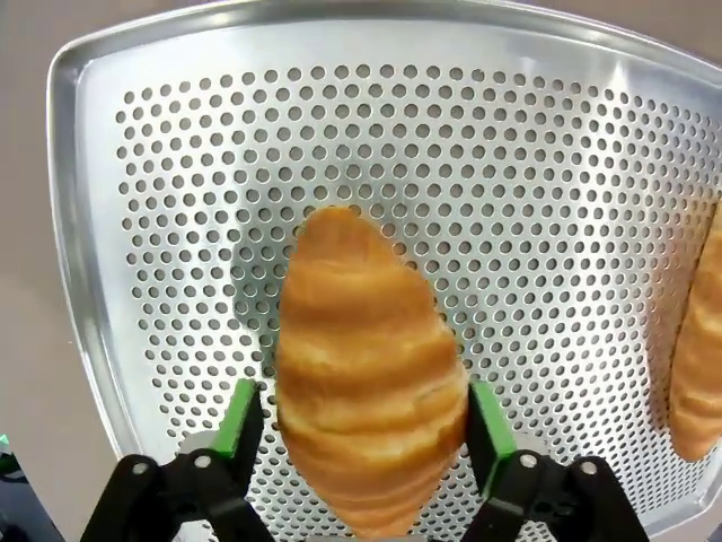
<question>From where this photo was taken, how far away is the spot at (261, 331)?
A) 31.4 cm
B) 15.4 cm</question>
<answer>B) 15.4 cm</answer>
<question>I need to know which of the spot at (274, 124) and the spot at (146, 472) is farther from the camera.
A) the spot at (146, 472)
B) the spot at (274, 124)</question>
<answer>B) the spot at (274, 124)</answer>
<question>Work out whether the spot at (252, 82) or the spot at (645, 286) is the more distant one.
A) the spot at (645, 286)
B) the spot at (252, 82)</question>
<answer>A) the spot at (645, 286)</answer>
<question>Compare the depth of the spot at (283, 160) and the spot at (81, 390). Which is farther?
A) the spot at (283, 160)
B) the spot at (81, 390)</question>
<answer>B) the spot at (81, 390)</answer>
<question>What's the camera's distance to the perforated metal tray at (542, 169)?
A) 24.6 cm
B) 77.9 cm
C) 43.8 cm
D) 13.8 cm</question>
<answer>D) 13.8 cm</answer>
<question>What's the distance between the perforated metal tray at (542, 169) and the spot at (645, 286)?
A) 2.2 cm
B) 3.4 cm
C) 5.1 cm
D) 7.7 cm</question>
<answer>D) 7.7 cm</answer>
